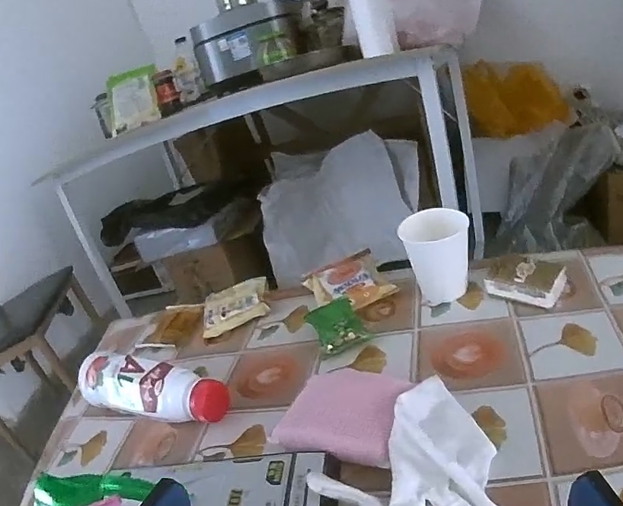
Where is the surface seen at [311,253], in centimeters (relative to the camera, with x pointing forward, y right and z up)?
(155.4, -0.1, -0.1)

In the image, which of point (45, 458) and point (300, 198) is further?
point (300, 198)

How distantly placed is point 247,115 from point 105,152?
1135 millimetres

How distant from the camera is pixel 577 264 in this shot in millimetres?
482

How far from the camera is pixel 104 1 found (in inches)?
83.90

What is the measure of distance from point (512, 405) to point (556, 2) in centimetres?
200.4

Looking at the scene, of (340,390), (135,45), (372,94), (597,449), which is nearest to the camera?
(597,449)

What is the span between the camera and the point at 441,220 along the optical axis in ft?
1.625

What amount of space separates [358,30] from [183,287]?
3.315 feet

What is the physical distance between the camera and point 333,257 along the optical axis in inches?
62.43

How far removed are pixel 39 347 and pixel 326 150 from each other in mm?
1123

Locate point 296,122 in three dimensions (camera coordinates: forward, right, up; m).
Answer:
(1.992, -0.075, 0.571)

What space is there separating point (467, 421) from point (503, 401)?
4.9 centimetres

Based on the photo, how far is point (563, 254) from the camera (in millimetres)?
512

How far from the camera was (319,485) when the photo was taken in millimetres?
280

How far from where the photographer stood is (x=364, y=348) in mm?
462

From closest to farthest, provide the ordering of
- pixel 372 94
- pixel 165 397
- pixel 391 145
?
pixel 165 397, pixel 391 145, pixel 372 94

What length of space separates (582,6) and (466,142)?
1.039 m

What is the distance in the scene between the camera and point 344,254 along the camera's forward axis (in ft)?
5.213

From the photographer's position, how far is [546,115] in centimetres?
154.3

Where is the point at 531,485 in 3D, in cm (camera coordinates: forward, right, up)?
(26.1, 14.8, -15.3)

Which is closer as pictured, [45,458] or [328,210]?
[45,458]

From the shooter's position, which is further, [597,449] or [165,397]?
[165,397]
